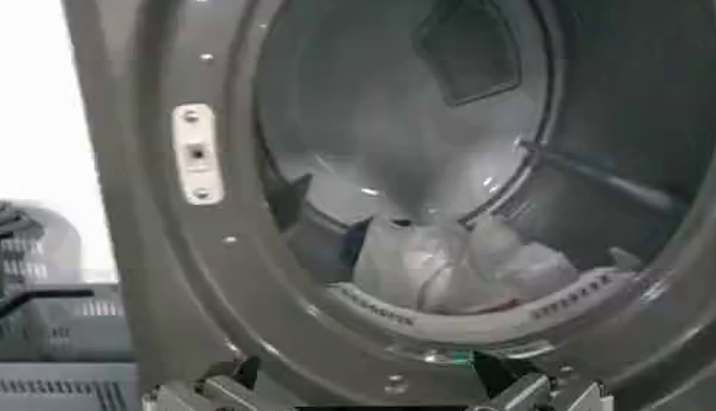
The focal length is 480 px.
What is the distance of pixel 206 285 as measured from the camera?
0.056m

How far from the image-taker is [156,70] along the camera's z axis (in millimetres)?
49

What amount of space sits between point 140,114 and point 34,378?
81mm

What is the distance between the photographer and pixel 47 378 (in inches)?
3.85

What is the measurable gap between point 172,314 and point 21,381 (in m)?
0.070

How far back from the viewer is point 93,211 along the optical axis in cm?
16.3

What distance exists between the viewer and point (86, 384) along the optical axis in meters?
0.098

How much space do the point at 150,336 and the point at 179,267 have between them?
1.0 centimetres

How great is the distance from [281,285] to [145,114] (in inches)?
0.98

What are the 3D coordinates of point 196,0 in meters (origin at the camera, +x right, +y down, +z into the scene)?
(-0.016, -0.021, 0.048)

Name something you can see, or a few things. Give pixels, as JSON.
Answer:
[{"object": "clothes", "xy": [456, 266]}]

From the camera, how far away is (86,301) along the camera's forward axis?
13.7cm

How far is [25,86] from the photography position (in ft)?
0.486

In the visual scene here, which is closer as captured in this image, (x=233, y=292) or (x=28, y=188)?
(x=233, y=292)

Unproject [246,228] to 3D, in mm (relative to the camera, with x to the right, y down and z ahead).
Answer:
(-13, 3, 56)

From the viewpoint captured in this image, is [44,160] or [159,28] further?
[44,160]

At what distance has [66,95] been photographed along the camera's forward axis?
0.150 meters
